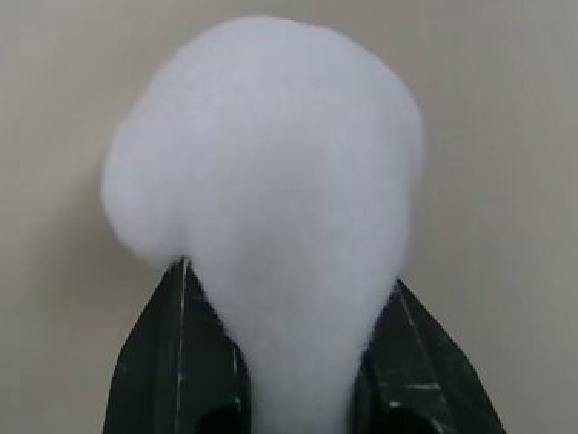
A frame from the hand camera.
Where along the depth axis is the spot at pixel (x=432, y=356), counting from the camera in m? Just the number.
Answer:
0.067
Kindly provide the distance between the spot at pixel (x=257, y=53) and the spot at pixel (x=272, y=54). [m] Just the number.
Answer:
0.002
From this vantage point, how far off is the spot at pixel (x=205, y=86) in m? Just the number.
Answer:
0.077
How far into the scene is the spot at pixel (x=365, y=297), counting from the camera in m? Just the number.
Answer:
0.066
Length of the straight line joining the spot at pixel (x=226, y=86) and the spot at pixel (x=432, y=356) in m? Just the number.
Answer:
0.039
Please report the distance between the lens and the spot at pixel (x=226, y=86). [m] Just the number.
Answer:
0.074
For this image, determine the depth of the spot at pixel (x=272, y=54). [m] Just the number.
Answer:
0.075
